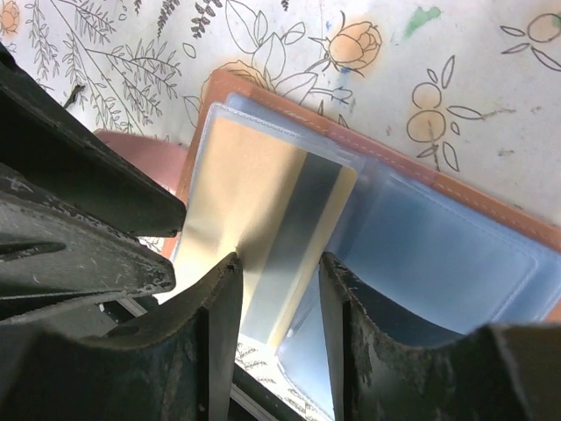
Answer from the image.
How far are pixel (119,388) and pixel (270,150) from each other? Measure in cm. No need to be exact. Leave out the unit.

10

Estimate the camera's range to pixel (546,139). Measure in cm. No need to be exact. Leave out the unit.

11

Tell me if pixel (53,223) is farther away than pixel (119,388).

yes

closer to camera: pixel (425,197) or pixel (253,52)?

pixel (425,197)

camera to pixel (270,150) distance pls
Measure in cm. No need to be exact. Leave out the unit.

13

